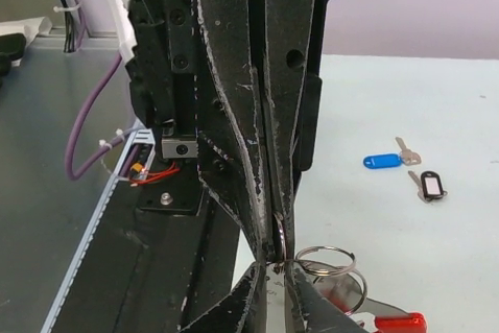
<question>Should the end effector go left or right so it's aligned with the blue key at (383, 161)? Tell me briefly.</question>
<answer>Should be right.</answer>
<question>what's the forward distance to the blue key at (383, 161) from the fingertips along the tool axis
Answer in centimeters. Tell me briefly.</question>
<answer>29.7 centimeters in the pointing direction.</answer>
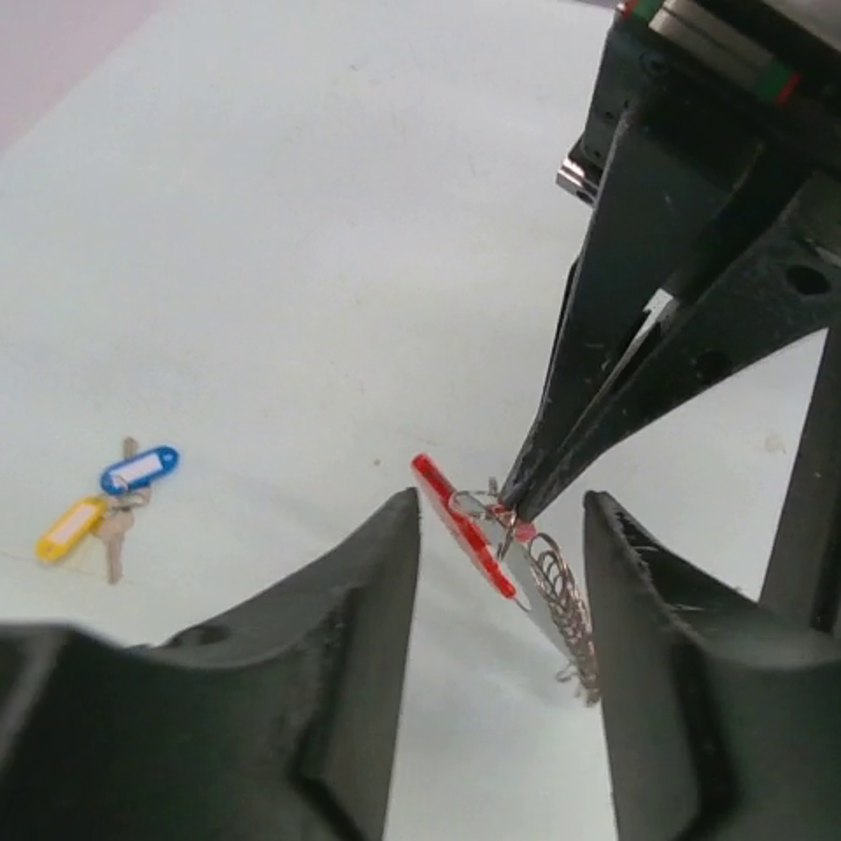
<question>Should the end effector go left or right so it's aligned with the yellow tag at (83, 517)? Tell me briefly.</question>
<answer>Should be left.</answer>
<question>what's the forward distance to the yellow tag at (83, 517) from the fingertips along the tool axis
Answer in centimeters. Tell me briefly.</question>
<answer>14.6 centimeters in the pointing direction.</answer>
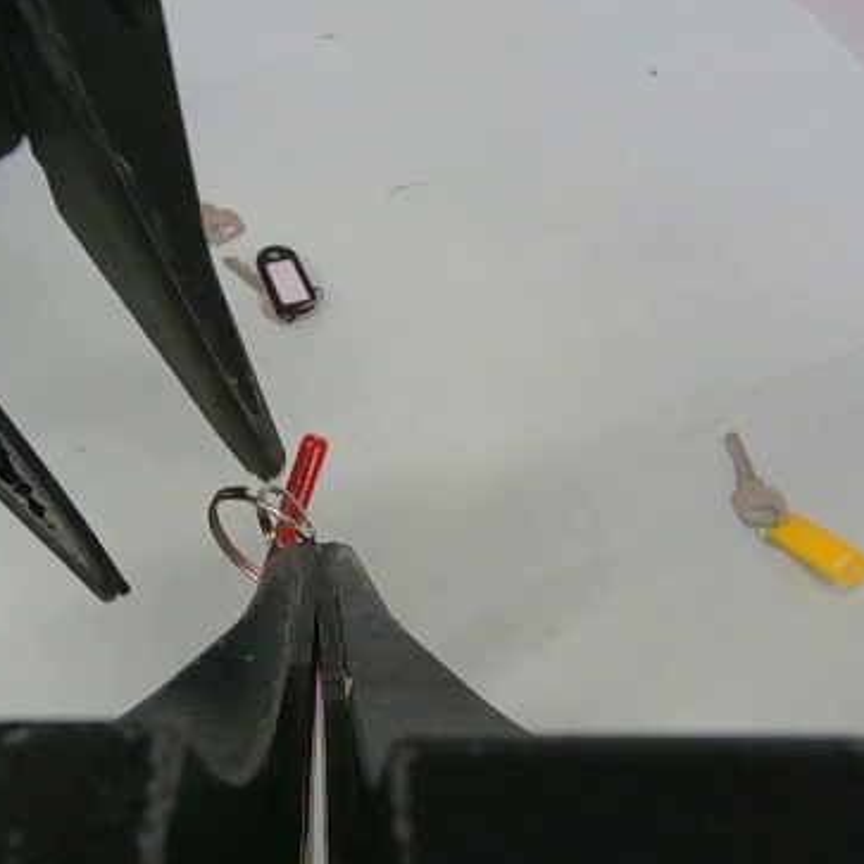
<question>Should the end effector go left or right so it's aligned with the yellow key at (808, 541)? Tell me briefly.</question>
<answer>Should be right.</answer>
<question>what's the forward distance to the yellow key at (808, 541) from the fingertips along the tool axis
Answer in centimeters. Tell me briefly.</question>
<answer>15.6 centimeters in the pointing direction.</answer>
